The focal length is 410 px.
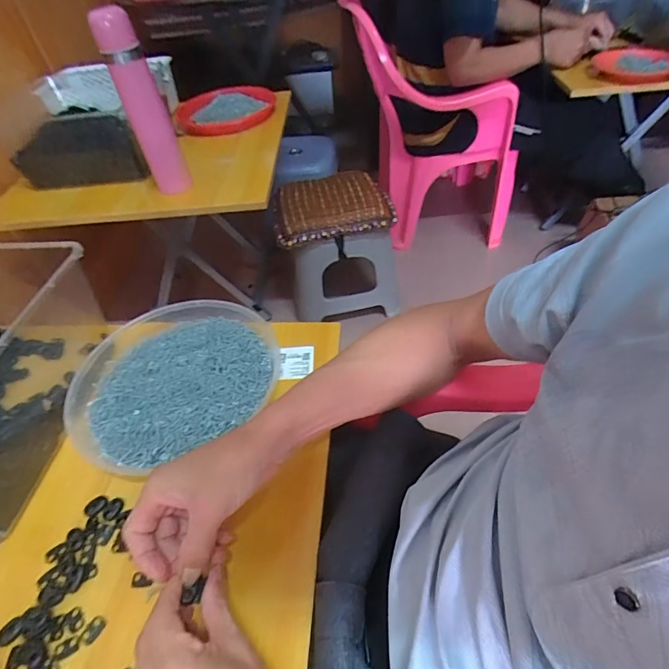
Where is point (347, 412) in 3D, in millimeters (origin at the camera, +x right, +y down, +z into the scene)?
(12, 73, 386)

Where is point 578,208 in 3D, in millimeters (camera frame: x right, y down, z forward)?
(843, -436, 1427)

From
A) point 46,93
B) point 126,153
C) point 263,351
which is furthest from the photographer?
point 46,93

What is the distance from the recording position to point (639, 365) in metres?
0.23

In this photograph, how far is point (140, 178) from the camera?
866 millimetres

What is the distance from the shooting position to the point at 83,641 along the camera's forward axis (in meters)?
0.33

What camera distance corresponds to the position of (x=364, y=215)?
3.370ft

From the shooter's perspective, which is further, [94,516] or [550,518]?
[94,516]

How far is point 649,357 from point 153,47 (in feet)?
6.50

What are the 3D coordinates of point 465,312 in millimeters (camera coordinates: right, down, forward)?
(132, -22, 415)

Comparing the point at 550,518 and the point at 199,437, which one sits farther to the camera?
the point at 199,437

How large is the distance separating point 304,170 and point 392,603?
1.26m

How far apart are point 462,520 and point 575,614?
0.10m

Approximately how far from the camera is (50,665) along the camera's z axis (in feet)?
1.05

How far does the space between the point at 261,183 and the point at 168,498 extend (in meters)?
1.05

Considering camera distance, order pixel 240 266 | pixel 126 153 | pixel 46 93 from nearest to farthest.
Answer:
pixel 126 153, pixel 46 93, pixel 240 266

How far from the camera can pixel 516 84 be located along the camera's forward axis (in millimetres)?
1075

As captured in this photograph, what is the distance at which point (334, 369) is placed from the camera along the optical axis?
0.38 meters

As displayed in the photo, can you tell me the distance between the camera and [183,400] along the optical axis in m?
0.46

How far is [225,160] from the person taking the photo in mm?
1060

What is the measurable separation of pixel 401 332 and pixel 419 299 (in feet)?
3.04

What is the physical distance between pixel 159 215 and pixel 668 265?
2.594 feet

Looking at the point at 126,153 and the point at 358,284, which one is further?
the point at 358,284
